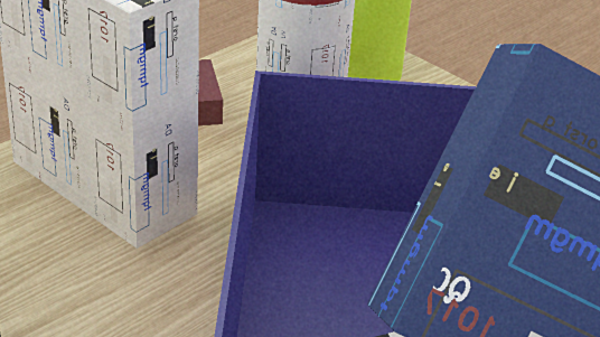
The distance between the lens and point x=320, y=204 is 90.1 cm.
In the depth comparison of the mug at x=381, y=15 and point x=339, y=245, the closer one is point x=339, y=245.
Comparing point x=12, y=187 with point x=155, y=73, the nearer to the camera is point x=155, y=73.
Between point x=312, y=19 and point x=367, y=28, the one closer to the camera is point x=312, y=19.
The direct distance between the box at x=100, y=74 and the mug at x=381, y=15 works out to 31.7 cm.
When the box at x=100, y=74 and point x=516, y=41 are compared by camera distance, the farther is point x=516, y=41.
